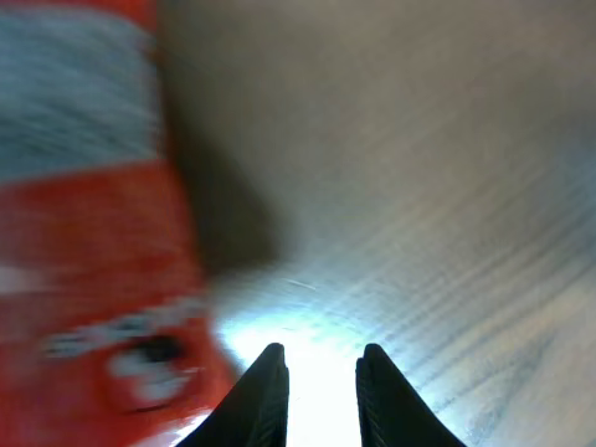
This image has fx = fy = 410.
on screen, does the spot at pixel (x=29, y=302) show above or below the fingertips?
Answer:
above
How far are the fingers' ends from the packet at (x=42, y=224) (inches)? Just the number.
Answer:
2.6
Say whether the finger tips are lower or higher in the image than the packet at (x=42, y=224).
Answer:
lower
